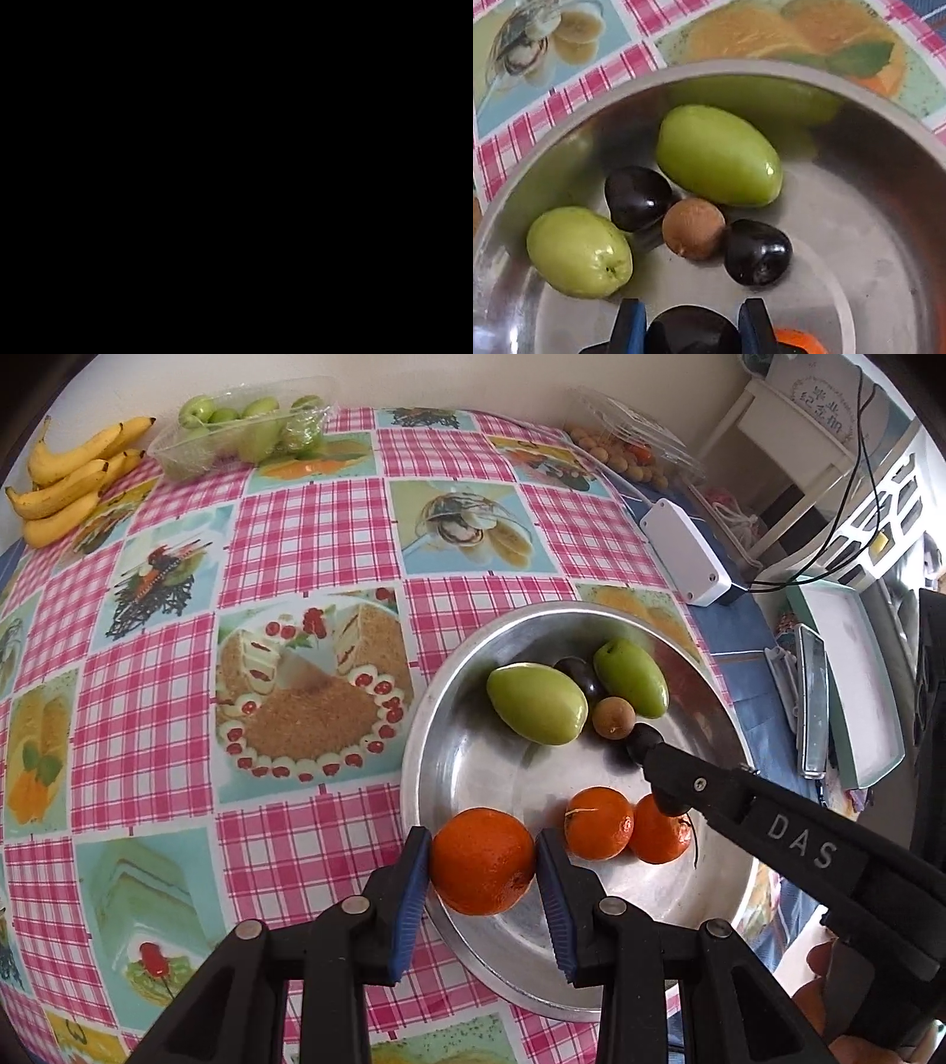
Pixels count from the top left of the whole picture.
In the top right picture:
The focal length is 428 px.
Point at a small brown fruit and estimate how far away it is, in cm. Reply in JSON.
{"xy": [693, 227], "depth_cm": 16.4}
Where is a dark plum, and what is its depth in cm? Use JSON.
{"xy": [693, 351], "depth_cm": 10.7}
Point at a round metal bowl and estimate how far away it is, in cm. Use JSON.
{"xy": [934, 253], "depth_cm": 14.6}
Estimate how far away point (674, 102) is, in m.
0.181
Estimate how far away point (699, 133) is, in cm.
16.3
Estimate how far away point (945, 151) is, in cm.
13.4
